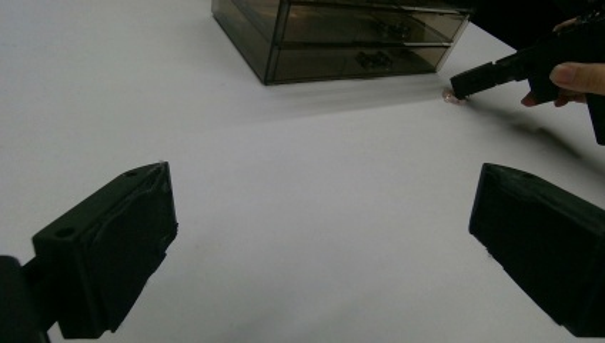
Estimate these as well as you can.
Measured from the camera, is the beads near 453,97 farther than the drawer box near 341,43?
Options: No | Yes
Yes
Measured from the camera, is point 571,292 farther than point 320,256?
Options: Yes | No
No
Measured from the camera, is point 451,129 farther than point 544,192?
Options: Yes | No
Yes
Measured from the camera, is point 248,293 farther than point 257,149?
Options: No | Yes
No
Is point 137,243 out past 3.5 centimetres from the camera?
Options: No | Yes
Yes
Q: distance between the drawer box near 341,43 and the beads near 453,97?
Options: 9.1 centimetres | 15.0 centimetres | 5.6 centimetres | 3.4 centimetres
15.0 centimetres
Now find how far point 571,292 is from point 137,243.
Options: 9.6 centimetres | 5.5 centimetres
9.6 centimetres
